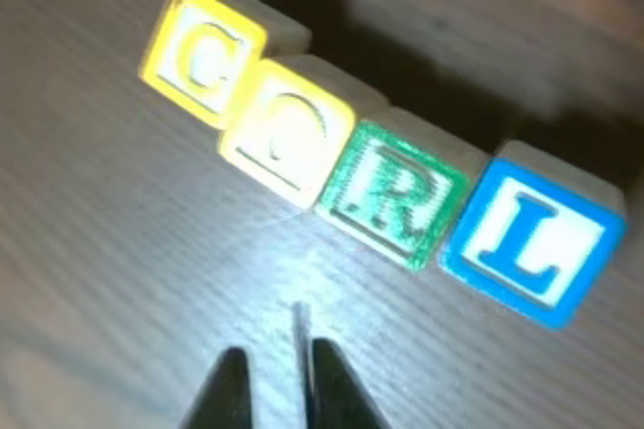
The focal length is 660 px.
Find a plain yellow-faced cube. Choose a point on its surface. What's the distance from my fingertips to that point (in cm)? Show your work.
Where the fingertips would meet: at (259, 400), depth ≈ 9.5 cm
Plain yellow-faced cube: at (300, 102), depth ≈ 16.4 cm
Forward = object depth - fingertip depth = 16.4 - 9.5 = 6.9 cm
Right of the fingertips ≈ 1.0 cm
Down from the fingertips ≈ -4.9 cm
Distance = sqrt(forward^2 + right^2 + down^2) = sqrt(6.9^2 + 1.0^2 + (-4.9)^2) = 8.5 cm
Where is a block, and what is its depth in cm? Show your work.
Location: (539, 225)
Edge pixels: (470, 197), (602, 268)
Span in pixels = sqrt((602 - 470)^2 + (268 - 197)^2) = 150 px
True span ≈ 3.1 cm
Distance = focal length * true span / span in pixels = 660 * 3.1 / 150 = 13.6 cm
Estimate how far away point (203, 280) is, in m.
0.223
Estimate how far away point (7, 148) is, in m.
0.255
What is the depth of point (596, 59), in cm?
16.0
